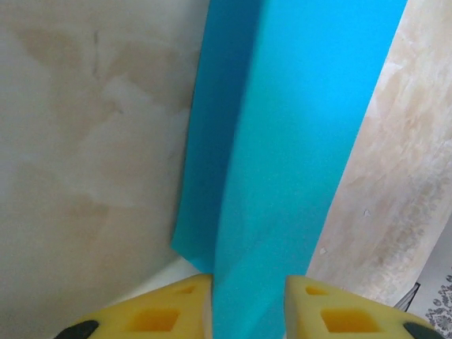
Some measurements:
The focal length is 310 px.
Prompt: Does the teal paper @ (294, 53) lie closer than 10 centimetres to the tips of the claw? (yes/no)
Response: Yes.

